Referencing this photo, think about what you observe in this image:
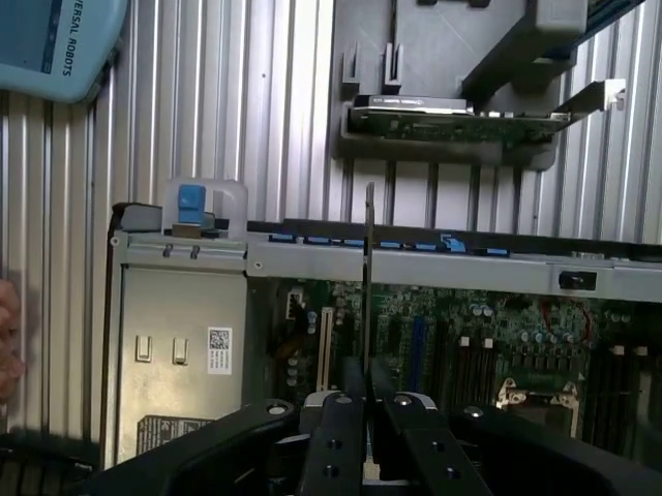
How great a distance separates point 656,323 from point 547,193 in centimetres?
14.7

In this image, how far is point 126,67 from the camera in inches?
14.59

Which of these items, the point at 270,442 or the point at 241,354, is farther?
the point at 241,354

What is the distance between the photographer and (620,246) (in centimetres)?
36.0

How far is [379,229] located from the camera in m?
0.363

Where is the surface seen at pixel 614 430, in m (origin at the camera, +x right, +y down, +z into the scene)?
(0.260, 0.163, 0.368)

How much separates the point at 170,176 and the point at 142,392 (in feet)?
0.720

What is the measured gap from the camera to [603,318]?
363 mm

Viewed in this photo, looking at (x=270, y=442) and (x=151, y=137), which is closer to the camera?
(x=270, y=442)

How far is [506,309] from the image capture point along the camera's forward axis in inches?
14.26

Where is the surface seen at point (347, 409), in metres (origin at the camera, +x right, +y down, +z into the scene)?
(0.004, 0.040, 0.104)

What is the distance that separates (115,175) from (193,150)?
0.252ft

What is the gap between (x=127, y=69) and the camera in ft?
1.216

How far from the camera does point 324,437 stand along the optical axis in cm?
8.9

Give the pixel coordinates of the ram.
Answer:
(371, 282)

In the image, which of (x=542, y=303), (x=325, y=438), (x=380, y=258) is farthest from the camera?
(x=542, y=303)

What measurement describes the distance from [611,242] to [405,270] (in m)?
0.264

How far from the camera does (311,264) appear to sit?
20.9 cm
